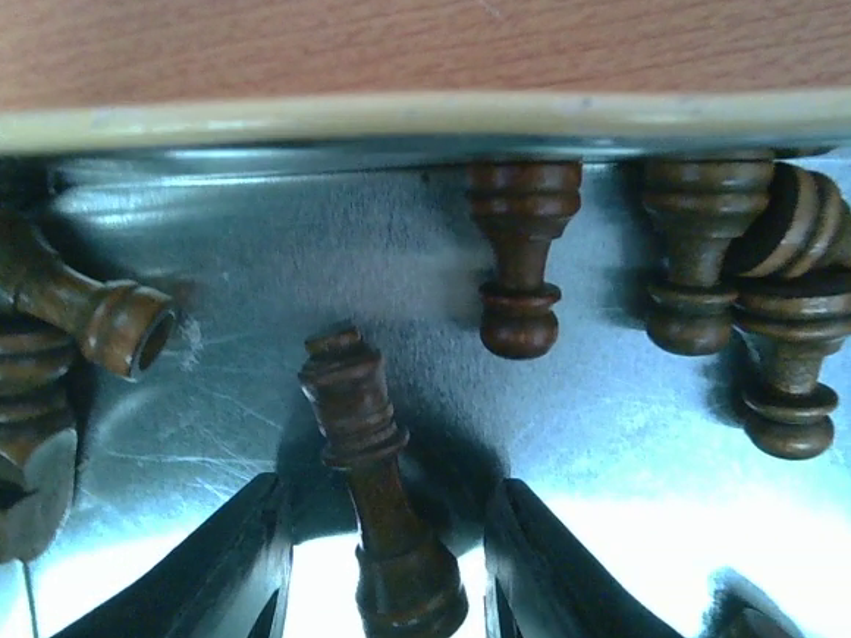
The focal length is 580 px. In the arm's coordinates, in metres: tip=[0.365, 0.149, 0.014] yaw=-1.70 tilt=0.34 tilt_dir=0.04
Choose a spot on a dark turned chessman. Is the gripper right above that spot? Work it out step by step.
Dark turned chessman: pixel (411, 597)
Where the gripper would land: (395, 500)
Gap right in the picture ≈ 0.002 m
Gap up in the picture ≈ -0.010 m
Picture right, in the arm's axes = (cos(yaw), sin(yaw)) = (cos(-1.70), sin(-1.70)) = (-0.129, -0.992)
Picture up, in the arm's axes = (-sin(yaw), cos(yaw)) = (0.992, -0.129)
Move = gap right * picture right + gap up * picture up = 0.002 * (-0.129, -0.992) + (-0.010) * (0.992, -0.129) = (-0.010, -0.001) m
Goal = tip + move = (0.365, 0.149) + (-0.010, -0.001) = (0.355, 0.148) m
Distance to move = sqrt((-0.010)^2 + (-0.001)^2) = 0.010 m
Lined up (within 0.02 m)? 0.010 < 0.02, so yes
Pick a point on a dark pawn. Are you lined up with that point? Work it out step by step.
Dark pawn: pixel (702, 204)
Where the gripper would land: (395, 500)
Gap right in the picture ≈ 0.040 m
Gap up in the picture ≈ 0.049 m
Picture right, in the arm's axes = (cos(yaw), sin(yaw)) = (cos(-1.70), sin(-1.70)) = (-0.129, -0.992)
Picture up, in the arm's axes = (-sin(yaw), cos(yaw)) = (0.992, -0.129)
Move = gap right * picture right + gap up * picture up = 0.040 * (-0.129, -0.992) + 0.049 * (0.992, -0.129) = (0.043, -0.046) m
Goal = tip + move = (0.365, 0.149) + (0.043, -0.046) = (0.408, 0.103) m
Distance to move = sqrt(0.043^2 + (-0.046)^2) = 0.063 m
Lined up (within 0.02 m)? 0.063 >= 0.02, so no
